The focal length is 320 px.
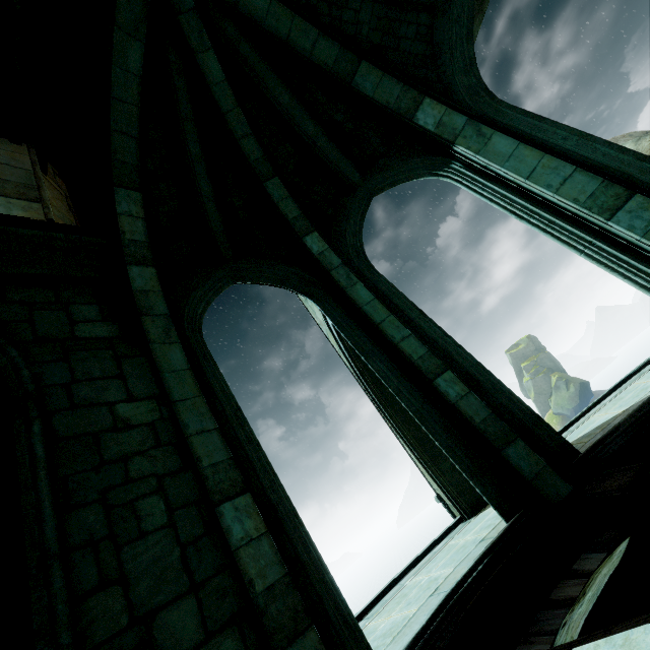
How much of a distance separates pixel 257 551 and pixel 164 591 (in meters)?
0.76

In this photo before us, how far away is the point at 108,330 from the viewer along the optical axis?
4070mm

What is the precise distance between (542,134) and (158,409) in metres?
6.50

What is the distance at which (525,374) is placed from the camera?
66312 millimetres

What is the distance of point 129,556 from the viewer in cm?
251

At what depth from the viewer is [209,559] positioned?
274 cm

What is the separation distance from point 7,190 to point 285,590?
19.5 feet

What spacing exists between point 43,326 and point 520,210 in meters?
6.86

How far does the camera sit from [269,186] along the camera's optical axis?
6215 mm

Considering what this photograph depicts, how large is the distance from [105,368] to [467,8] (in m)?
7.52

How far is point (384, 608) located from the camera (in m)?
5.27

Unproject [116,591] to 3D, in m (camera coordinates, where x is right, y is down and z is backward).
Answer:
(-1.49, 1.90, -2.32)

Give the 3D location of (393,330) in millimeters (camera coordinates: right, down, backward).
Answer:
(1104, 90, -5234)

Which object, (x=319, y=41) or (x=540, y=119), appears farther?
(x=319, y=41)

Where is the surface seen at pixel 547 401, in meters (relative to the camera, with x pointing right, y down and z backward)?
(42.79, 14.72, -62.38)

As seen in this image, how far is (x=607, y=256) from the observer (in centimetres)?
459

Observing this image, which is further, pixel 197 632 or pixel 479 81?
pixel 479 81

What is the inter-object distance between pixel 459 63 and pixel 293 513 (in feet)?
24.0

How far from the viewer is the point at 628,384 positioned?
6.64 meters

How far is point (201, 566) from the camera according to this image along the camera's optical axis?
268 cm

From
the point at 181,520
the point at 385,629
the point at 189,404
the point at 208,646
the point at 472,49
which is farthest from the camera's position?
the point at 472,49

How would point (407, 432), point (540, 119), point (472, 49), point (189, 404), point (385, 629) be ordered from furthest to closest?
point (407, 432), point (472, 49), point (540, 119), point (385, 629), point (189, 404)

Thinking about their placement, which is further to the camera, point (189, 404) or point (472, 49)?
point (472, 49)
